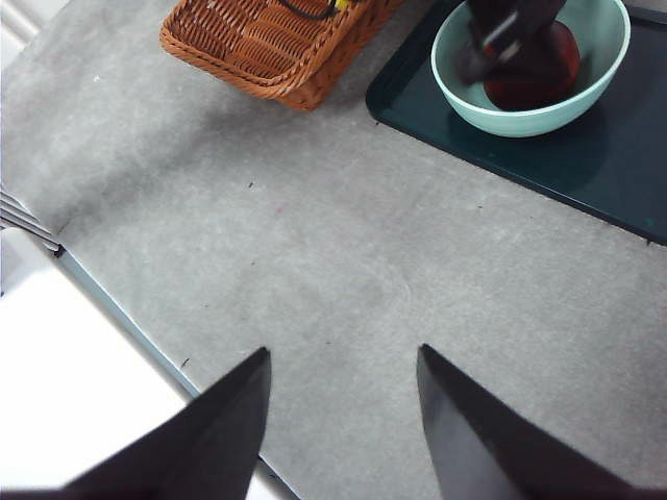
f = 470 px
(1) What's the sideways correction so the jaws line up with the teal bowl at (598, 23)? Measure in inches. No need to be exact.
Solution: right 7
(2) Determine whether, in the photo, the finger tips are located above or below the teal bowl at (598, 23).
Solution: below
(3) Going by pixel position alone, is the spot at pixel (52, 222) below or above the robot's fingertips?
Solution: above
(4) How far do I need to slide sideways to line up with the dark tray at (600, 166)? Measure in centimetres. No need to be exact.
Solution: right 17
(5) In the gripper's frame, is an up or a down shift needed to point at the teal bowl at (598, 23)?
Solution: up
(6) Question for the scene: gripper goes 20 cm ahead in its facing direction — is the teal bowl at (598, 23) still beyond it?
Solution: yep
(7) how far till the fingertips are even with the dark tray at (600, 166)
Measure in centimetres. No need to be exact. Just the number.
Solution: 21
